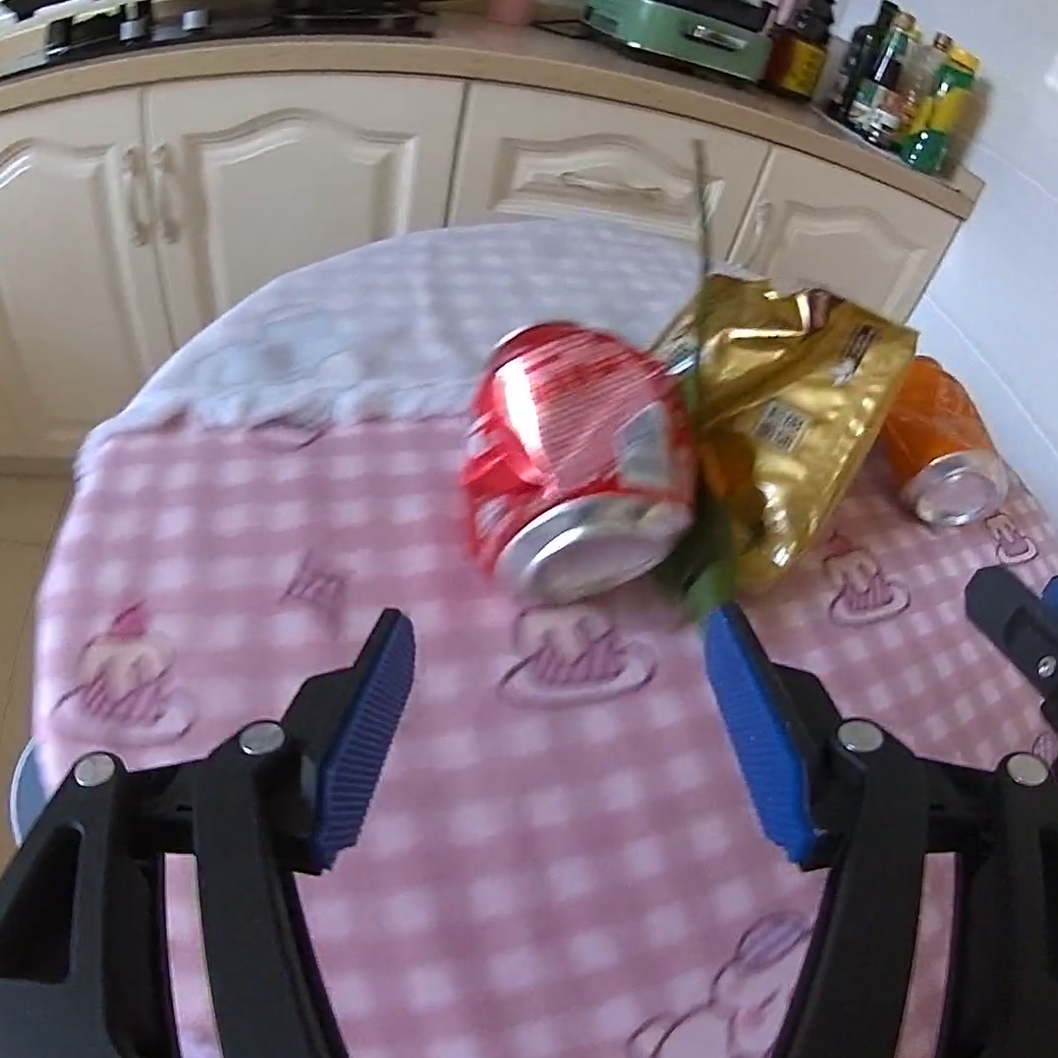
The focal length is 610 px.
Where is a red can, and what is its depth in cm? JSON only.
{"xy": [578, 463], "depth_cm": 18.9}
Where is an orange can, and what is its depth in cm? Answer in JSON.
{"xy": [941, 438], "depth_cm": 27.1}
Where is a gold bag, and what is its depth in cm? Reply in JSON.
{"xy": [789, 418], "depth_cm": 24.2}
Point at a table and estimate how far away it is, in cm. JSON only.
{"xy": [237, 556], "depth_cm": 19.8}
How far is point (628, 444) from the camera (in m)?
0.19
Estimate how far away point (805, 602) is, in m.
0.24
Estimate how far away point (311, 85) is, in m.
0.55
